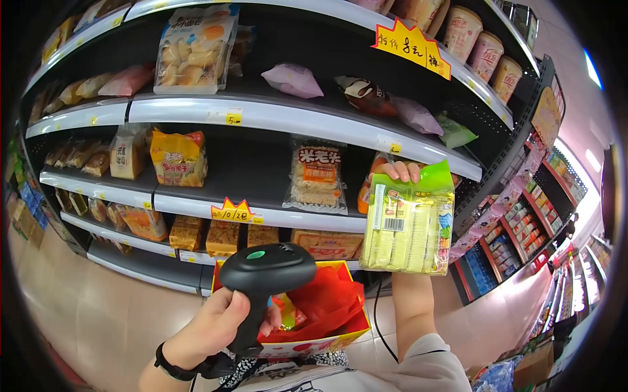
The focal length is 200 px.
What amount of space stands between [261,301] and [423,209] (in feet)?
0.74

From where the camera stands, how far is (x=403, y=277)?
1.061 ft

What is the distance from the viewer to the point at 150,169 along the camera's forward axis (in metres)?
0.47

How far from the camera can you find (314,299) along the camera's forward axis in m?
0.56

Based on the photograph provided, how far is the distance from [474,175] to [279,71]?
57.3cm

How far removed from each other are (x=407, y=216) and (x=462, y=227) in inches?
24.94

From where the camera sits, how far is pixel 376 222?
27.1 centimetres

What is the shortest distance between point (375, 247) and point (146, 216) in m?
0.64

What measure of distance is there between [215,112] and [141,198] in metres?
0.35

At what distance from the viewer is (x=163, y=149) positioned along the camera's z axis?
1.131 feet

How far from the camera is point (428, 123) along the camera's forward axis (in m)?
0.38

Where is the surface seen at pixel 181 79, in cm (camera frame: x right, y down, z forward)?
(-22.4, -19.9, 25.0)

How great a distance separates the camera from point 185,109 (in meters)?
0.27

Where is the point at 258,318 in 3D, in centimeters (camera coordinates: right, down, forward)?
(-5.8, 13.6, 18.4)

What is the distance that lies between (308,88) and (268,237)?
49.4 cm

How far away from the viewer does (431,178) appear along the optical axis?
0.26 meters

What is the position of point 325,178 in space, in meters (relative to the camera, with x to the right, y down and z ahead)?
(0.035, -0.042, 0.501)

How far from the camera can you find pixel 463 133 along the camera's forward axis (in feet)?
1.29
